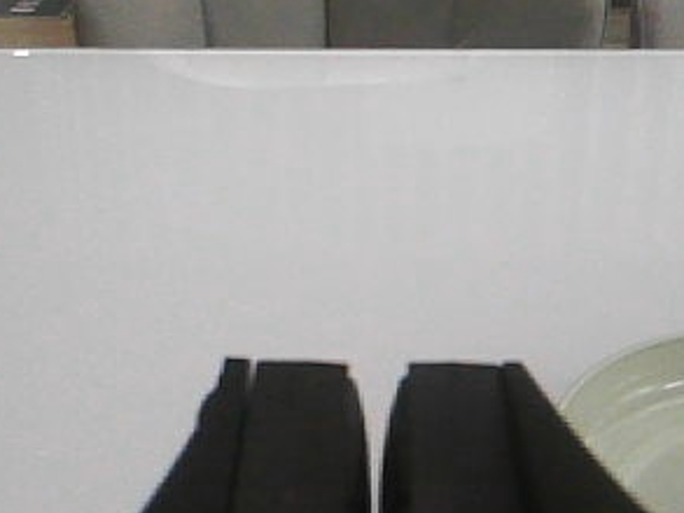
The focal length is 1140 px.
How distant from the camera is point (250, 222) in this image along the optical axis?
0.600 metres

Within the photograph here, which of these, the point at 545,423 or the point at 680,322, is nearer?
the point at 545,423

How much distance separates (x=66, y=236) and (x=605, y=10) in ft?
2.009

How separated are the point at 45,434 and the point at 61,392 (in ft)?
0.091

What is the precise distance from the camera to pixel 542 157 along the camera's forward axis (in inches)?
26.75

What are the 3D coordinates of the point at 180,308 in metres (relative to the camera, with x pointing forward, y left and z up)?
(0.521, 0.072, -0.023)

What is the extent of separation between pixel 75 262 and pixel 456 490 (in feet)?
1.595

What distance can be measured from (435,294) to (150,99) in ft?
1.062

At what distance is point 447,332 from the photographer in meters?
0.501

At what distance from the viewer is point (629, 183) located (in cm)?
64.2

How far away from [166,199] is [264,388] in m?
0.528

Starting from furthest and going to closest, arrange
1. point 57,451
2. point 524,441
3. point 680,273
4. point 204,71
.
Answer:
1. point 204,71
2. point 680,273
3. point 57,451
4. point 524,441

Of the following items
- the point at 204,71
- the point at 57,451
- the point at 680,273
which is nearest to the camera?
the point at 57,451

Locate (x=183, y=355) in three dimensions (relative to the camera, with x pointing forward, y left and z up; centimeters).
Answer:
(48.6, 6.6, -4.1)

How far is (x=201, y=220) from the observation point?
60.3cm

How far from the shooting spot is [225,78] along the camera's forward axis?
81.4 centimetres

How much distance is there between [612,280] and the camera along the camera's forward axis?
53.9cm

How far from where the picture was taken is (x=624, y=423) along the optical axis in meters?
0.412

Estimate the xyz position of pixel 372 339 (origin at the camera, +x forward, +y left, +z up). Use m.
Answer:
(0.496, -0.013, -0.035)

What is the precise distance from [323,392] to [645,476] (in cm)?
31.0

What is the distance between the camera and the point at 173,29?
3.369 ft

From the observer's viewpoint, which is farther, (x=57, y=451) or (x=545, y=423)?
(x=57, y=451)
